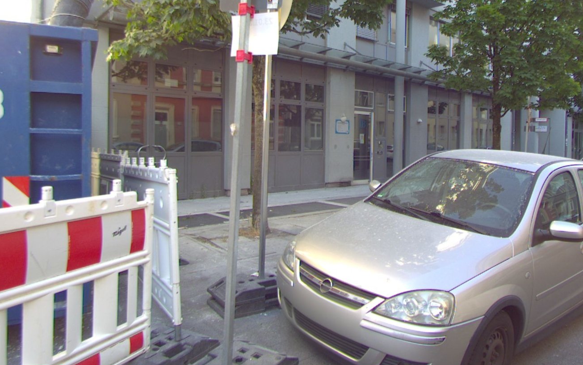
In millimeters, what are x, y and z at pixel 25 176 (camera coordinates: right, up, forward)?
(-1714, 39, 2959)

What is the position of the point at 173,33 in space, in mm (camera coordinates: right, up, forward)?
(-1617, 1968, 6051)

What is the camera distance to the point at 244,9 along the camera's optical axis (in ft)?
7.49

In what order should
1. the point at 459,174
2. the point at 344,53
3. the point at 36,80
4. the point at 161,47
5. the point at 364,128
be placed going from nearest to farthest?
the point at 36,80, the point at 459,174, the point at 161,47, the point at 344,53, the point at 364,128

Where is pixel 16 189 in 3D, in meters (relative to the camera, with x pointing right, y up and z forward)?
(-1.76, -0.04, 2.95)

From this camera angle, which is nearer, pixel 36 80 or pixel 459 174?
pixel 36 80

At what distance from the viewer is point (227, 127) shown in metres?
10.7

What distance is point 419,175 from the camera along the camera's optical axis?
3.84 meters

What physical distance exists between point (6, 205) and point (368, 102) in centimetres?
1512

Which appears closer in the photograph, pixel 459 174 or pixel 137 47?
pixel 459 174

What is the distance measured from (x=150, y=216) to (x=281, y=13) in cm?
632

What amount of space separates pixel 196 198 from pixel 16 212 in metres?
7.28

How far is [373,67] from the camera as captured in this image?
1223 cm

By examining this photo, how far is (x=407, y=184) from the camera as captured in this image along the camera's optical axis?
3815 millimetres

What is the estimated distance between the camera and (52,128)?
9.98ft

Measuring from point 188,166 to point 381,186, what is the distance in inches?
276

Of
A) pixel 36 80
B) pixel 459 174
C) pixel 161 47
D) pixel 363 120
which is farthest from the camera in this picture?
pixel 363 120

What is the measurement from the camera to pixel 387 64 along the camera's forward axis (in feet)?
41.8

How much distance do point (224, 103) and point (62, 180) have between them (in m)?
7.73

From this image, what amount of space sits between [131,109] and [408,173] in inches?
921

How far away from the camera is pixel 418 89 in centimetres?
1552

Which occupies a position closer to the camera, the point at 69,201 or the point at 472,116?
the point at 69,201

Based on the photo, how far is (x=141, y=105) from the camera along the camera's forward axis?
23.7 meters
